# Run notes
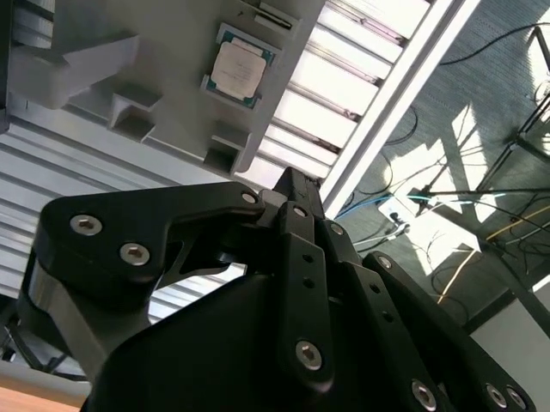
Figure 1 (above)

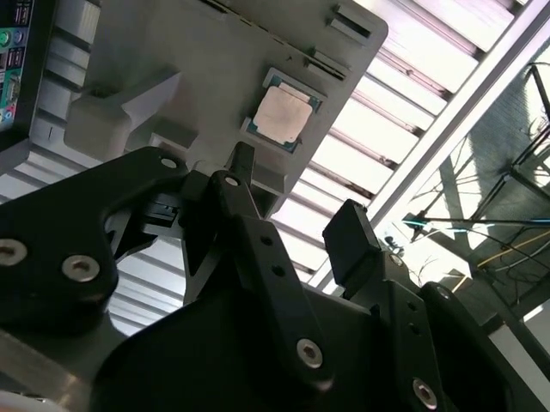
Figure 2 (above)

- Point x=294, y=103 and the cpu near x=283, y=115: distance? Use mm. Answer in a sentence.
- Taking depth into account, point x=294, y=103 and the cpu near x=283, y=115 are 14 mm apart.
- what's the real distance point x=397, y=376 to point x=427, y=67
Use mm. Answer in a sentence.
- The actual distance between point x=397, y=376 and point x=427, y=67 is close to 298 mm.
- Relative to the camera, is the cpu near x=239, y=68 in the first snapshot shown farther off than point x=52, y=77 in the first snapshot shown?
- yes
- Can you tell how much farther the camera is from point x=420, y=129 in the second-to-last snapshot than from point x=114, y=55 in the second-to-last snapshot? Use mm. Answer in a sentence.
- Relative to point x=114, y=55 in the second-to-last snapshot, point x=420, y=129 in the second-to-last snapshot is further back by 915 mm.
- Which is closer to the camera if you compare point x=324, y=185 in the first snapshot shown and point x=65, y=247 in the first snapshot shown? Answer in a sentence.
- Of point x=324, y=185 in the first snapshot shown and point x=65, y=247 in the first snapshot shown, the one in front from the camera's view is point x=65, y=247 in the first snapshot shown.
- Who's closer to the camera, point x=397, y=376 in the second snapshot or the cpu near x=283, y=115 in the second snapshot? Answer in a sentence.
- Looking at point x=397, y=376 in the second snapshot and the cpu near x=283, y=115 in the second snapshot, the camera sits closer to point x=397, y=376 in the second snapshot.
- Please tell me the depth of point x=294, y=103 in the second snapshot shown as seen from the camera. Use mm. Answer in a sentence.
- From the lens, point x=294, y=103 in the second snapshot shown is about 294 mm away.
